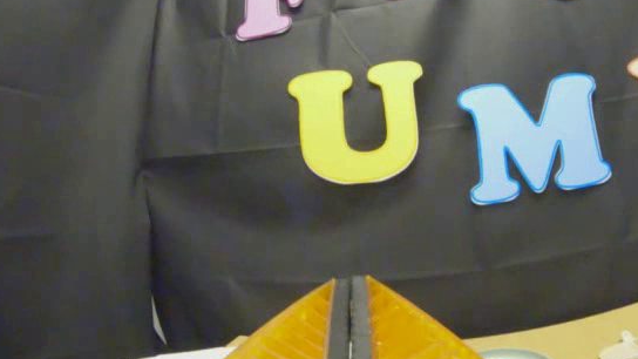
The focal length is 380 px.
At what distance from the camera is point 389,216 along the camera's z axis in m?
0.882

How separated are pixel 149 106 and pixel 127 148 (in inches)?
7.17

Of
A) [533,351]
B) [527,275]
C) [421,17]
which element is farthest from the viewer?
[421,17]

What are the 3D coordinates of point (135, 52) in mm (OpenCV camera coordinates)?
(-630, -457, 1085)

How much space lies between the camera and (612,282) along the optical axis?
64.6 cm

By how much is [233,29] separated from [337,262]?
0.845 m

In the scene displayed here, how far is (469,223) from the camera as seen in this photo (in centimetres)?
81.2

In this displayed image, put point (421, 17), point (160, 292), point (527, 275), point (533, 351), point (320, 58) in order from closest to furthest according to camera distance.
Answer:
1. point (533, 351)
2. point (527, 275)
3. point (421, 17)
4. point (320, 58)
5. point (160, 292)

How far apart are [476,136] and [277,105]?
0.521 m

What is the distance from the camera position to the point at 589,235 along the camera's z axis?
27.12 inches

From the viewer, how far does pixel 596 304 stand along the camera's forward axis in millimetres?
659

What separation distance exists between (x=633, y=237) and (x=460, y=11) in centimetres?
79.1

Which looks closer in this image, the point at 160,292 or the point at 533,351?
the point at 533,351

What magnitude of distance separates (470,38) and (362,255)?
0.672 metres

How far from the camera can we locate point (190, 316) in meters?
1.042

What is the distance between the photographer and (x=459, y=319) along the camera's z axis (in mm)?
819

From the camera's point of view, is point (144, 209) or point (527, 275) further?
point (144, 209)

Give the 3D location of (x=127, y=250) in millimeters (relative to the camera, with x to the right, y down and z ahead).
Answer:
(-571, 263, 1008)

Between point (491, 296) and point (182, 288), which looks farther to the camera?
point (182, 288)

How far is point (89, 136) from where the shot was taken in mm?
919

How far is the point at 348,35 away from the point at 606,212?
2.760ft

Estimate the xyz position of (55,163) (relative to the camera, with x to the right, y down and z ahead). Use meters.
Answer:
(-0.691, -0.012, 0.809)

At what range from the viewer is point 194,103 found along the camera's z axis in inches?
42.22
